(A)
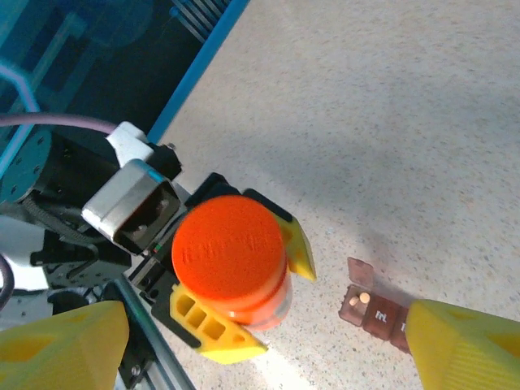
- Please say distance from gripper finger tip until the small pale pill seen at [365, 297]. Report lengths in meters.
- 0.273 m
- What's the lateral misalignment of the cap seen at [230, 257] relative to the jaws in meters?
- left 0.015 m
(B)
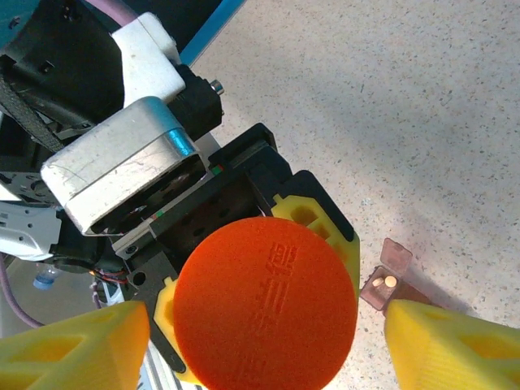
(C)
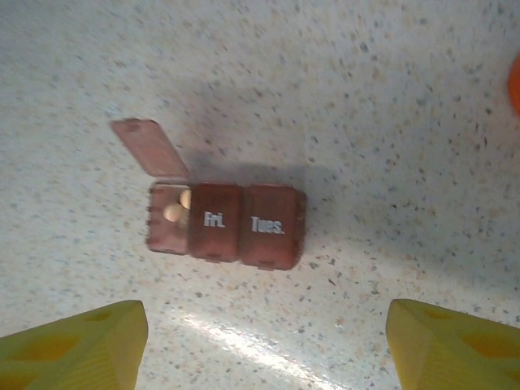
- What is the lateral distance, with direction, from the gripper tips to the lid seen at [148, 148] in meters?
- left 0.056 m
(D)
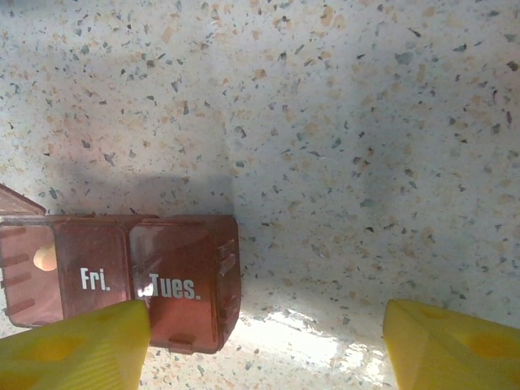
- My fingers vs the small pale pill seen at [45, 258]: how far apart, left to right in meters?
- left 0.078 m
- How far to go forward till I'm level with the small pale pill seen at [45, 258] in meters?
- 0.023 m
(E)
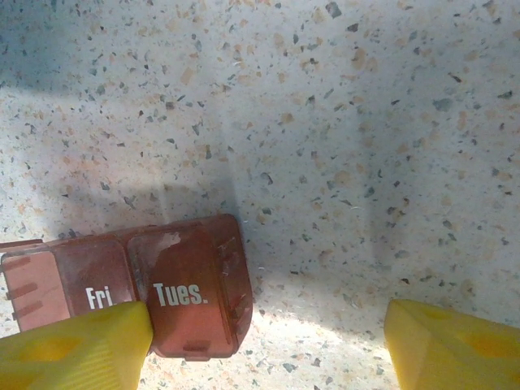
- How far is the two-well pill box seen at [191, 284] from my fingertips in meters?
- 0.024 m
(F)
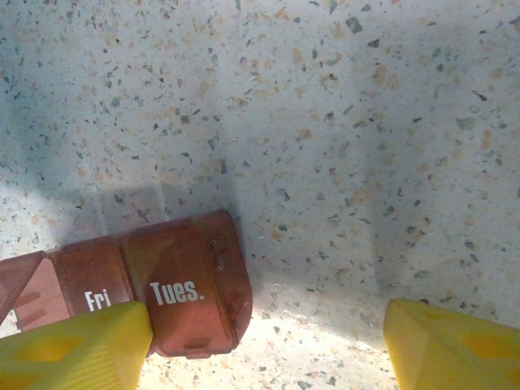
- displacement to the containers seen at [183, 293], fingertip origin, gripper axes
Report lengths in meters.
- left 0.023 m; up 0.010 m; back 0.001 m
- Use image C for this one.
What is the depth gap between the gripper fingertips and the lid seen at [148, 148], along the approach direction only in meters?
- 0.080 m
